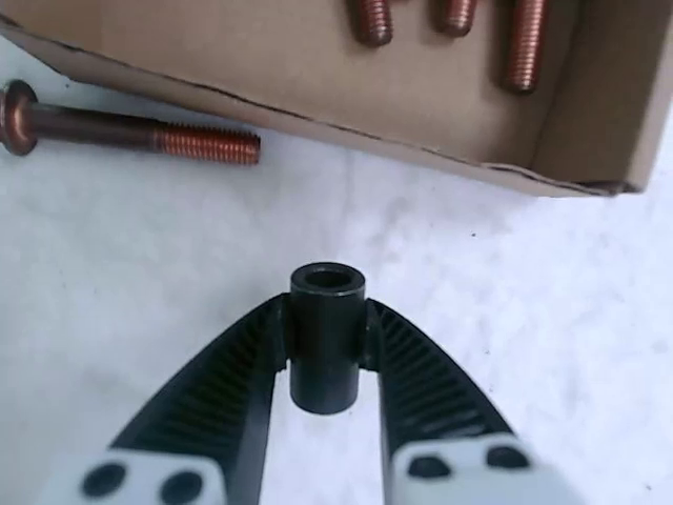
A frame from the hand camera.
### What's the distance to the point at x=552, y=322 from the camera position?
That's 16.2 centimetres.

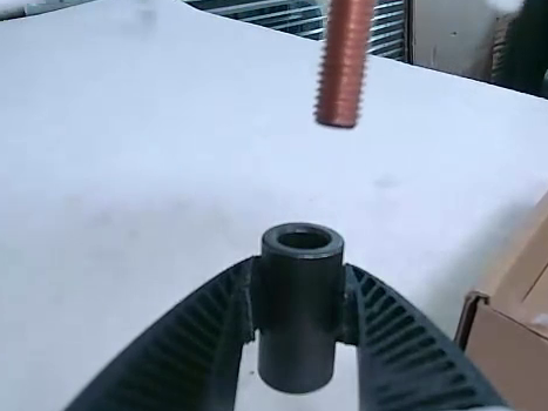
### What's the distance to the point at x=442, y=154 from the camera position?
That's 31.9 centimetres.

